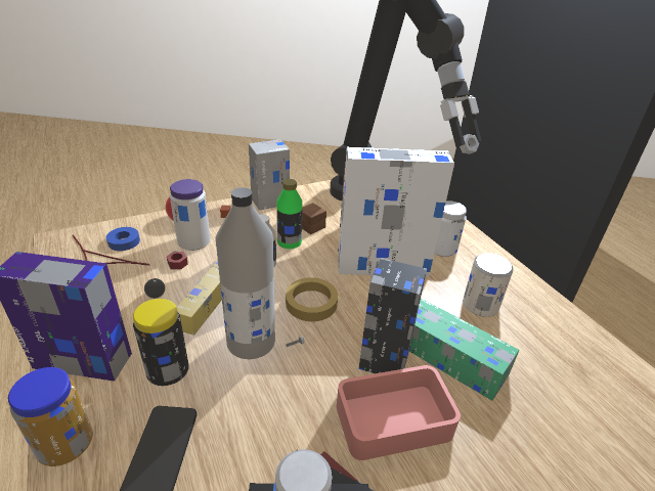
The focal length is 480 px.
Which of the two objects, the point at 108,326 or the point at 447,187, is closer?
the point at 108,326

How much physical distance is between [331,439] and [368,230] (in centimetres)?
42.0

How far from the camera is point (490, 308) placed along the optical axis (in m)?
0.942

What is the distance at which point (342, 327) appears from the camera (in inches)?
36.07

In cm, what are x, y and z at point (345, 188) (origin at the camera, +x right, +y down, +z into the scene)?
(3.5, -11.0, 93.0)

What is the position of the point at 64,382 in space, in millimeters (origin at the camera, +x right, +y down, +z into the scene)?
(-347, 181, 634)

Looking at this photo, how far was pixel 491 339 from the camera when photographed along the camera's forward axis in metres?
0.818

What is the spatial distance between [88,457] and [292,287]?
0.447 metres

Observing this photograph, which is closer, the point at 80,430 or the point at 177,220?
the point at 80,430

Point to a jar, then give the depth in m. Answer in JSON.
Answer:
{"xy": [50, 415], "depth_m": 0.613}

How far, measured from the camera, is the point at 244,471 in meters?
0.679

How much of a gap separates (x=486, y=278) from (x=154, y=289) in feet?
2.097

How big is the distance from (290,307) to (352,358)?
0.531 ft

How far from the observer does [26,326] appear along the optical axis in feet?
2.429

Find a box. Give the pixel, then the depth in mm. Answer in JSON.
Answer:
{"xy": [392, 207], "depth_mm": 948}

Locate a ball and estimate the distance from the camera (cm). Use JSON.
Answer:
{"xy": [155, 288], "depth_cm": 93.2}

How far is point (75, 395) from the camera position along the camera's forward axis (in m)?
0.646

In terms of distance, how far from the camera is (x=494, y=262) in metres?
0.926

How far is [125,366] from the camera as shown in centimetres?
81.7
